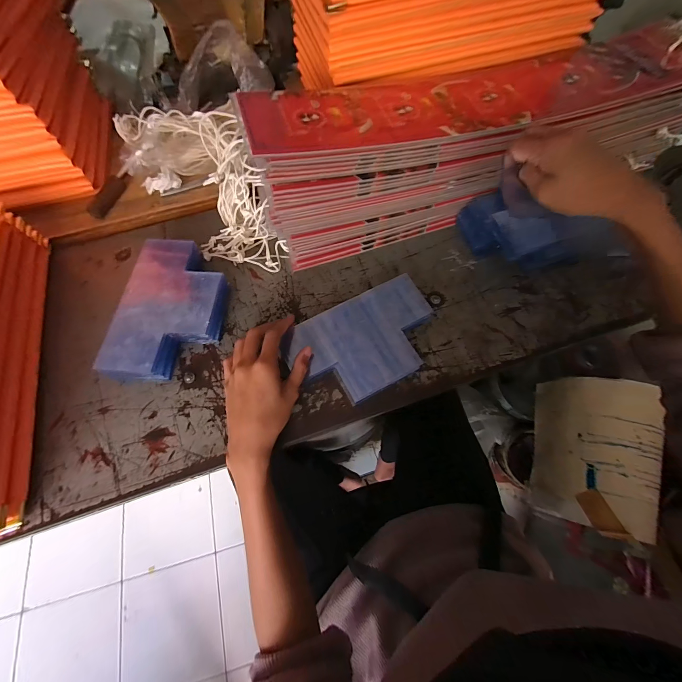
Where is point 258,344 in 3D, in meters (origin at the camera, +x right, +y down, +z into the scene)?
(-0.084, 0.003, 0.309)

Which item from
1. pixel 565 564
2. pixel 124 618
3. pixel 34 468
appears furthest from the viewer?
pixel 124 618

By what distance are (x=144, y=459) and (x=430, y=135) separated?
44.6cm

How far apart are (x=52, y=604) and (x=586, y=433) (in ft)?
5.348

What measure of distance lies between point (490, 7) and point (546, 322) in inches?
13.72

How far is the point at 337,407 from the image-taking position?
327 millimetres

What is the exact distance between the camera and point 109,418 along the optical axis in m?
0.322

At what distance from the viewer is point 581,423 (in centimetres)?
70.0

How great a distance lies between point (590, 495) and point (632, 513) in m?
0.068

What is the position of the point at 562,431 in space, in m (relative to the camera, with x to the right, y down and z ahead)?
(0.536, 0.217, 0.735)

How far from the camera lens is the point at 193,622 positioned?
94.9cm

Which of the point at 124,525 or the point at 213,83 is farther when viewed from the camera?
the point at 124,525

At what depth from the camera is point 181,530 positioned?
41.24 inches

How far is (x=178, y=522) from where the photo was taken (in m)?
1.056

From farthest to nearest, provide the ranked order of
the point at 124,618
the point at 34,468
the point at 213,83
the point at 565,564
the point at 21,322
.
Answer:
the point at 124,618
the point at 565,564
the point at 213,83
the point at 21,322
the point at 34,468

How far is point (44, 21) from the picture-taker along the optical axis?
38.2 centimetres

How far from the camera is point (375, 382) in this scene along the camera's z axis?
0.321m

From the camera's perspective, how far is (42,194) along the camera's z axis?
386 mm

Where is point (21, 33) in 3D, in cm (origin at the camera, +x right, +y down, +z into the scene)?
(-36.0, -34.7, 34.3)

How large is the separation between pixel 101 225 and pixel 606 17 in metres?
1.405

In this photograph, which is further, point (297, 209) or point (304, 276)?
point (304, 276)

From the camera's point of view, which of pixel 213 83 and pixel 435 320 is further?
pixel 213 83

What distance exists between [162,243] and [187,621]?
1.175 m
